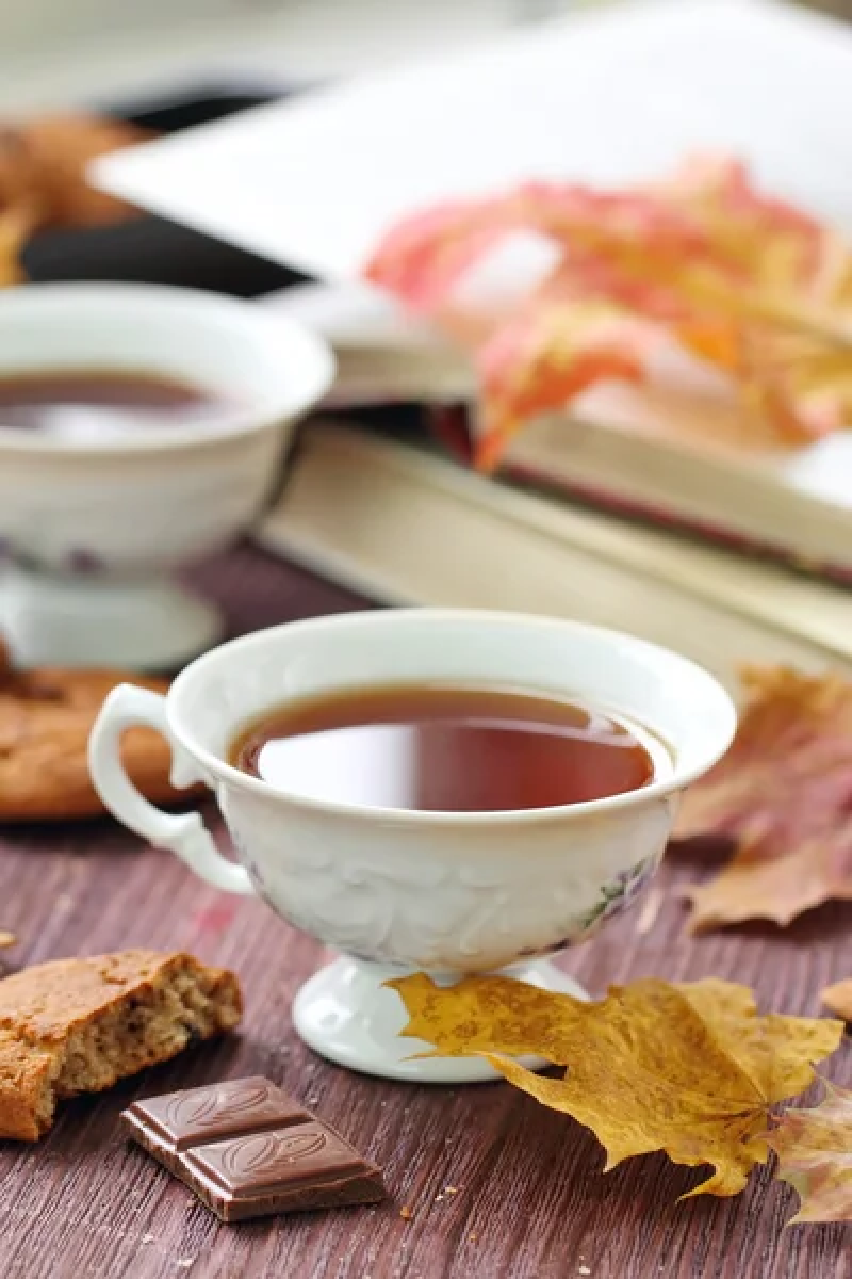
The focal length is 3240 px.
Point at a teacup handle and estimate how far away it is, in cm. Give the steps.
Position in the image: (137, 806)
Edges: (105, 702), (228, 892)
Size in pixels = √((228 − 105)² + (892 − 702)²) = 226 px
Real size ≈ 4.1 cm
Distance = focal length × real size / size in pixels = 3240 × 4.1 / 226 = 58.8 cm
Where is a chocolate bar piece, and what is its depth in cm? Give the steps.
Position in the image: (252, 1150)
Edges: (122, 1113), (384, 1190)
Size in pixels = √((384 − 122)² + (1190 − 1113)²) = 273 px
Real size ≈ 4.5 cm
Distance = focal length × real size / size in pixels = 3240 × 4.5 / 273 = 53.4 cm
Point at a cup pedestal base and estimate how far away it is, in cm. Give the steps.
Position in the image: (380, 1017)
Edges: (295, 1022), (584, 998)
Size in pixels = √((584 − 295)² + (1022 − 998)²) = 290 px
Real size ≈ 5.1 cm
Distance = focal length × real size / size in pixels = 3240 × 5.1 / 290 = 57.0 cm
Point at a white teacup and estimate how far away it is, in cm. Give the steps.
Position in the image: (416, 853)
Edges: (122, 821), (723, 751)
Size in pixels = √((723 − 122)² + (821 − 751)²) = 605 px
Real size ≈ 10.4 cm
Distance = focal length × real size / size in pixels = 3240 × 10.4 / 605 = 55.7 cm
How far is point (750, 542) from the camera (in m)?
0.69
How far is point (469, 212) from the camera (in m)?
0.73
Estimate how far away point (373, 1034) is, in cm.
56.8
